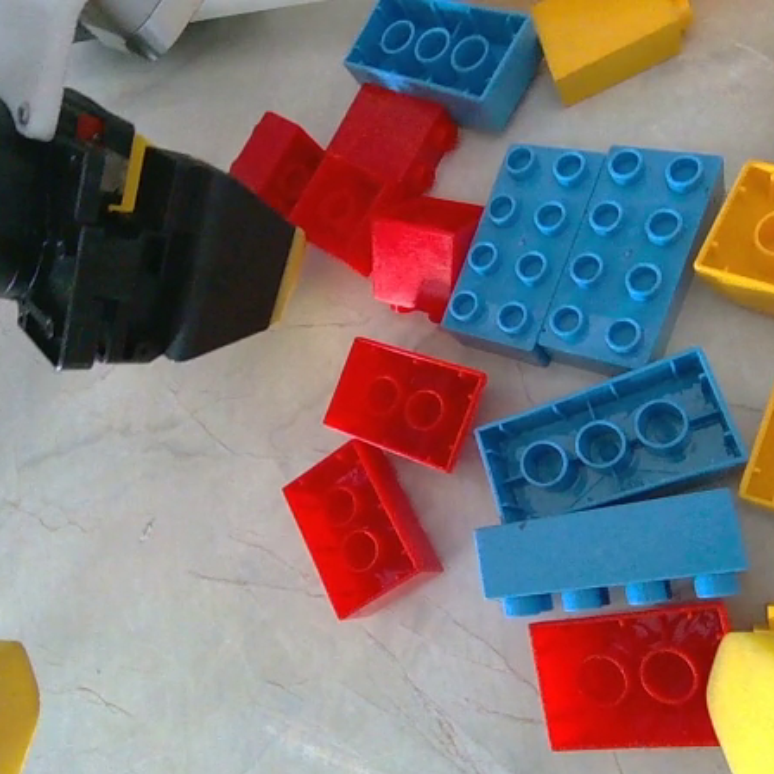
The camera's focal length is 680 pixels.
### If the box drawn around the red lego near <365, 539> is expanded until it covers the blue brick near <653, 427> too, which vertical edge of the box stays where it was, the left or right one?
Left.

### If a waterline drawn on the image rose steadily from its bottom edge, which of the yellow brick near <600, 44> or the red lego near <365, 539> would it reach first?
The red lego.

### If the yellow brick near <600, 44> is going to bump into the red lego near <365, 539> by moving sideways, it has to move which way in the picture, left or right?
Left.

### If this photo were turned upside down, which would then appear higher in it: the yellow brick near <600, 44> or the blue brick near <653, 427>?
The blue brick.

